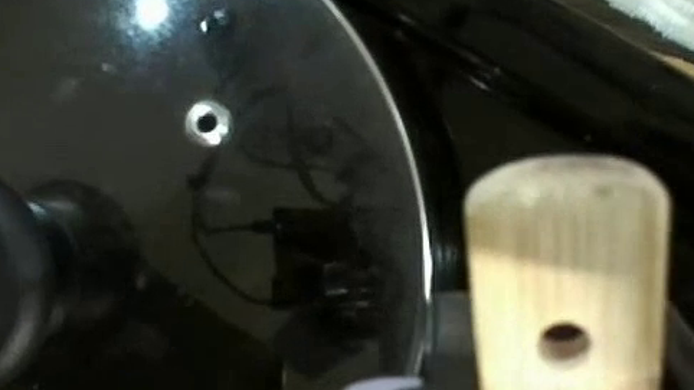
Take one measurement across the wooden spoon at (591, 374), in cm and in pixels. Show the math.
True size ≈ 2.6 cm
Opposite edges: (477, 370), (661, 377)
Size in pixels = √((661 - 477)² + (377 - 370)²) = 184 px
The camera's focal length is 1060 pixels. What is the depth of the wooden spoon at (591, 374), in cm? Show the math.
Distance from the camera = focal length · true size / size in pixels = 1060 · 2.6 / 184 = 15.0 cm
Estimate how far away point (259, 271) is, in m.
0.273
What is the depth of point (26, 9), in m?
0.286
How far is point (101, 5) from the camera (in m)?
0.278
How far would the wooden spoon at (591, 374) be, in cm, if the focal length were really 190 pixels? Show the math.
Distance from the camera = focal length · true size / size in pixels = 190 · 2.6 / 184 = 2.7 cm
